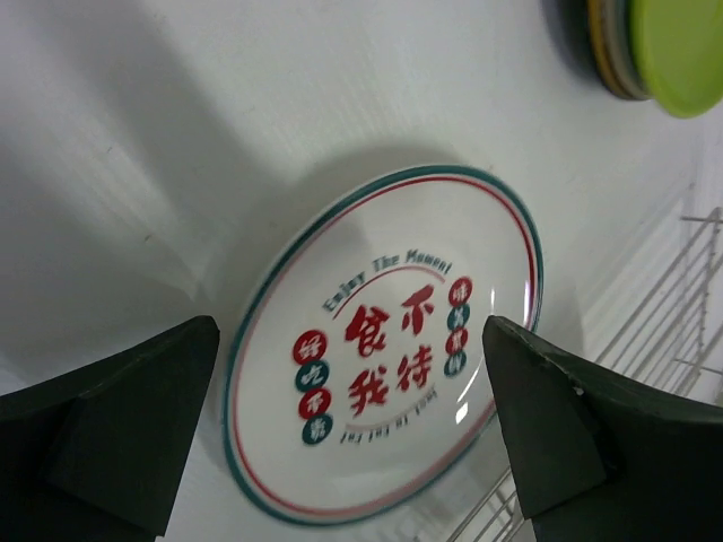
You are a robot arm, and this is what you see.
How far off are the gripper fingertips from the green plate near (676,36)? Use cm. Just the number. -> 21.2
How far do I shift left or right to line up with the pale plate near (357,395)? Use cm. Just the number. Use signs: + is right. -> +0.3
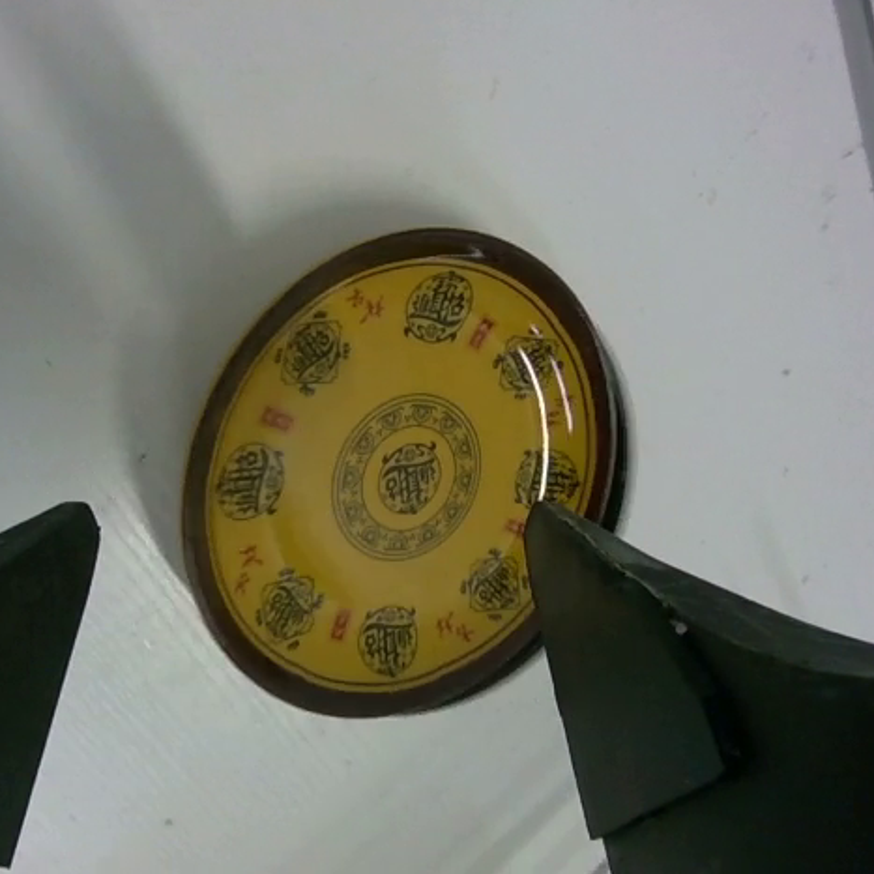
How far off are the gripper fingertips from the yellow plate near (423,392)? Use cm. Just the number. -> 9.1
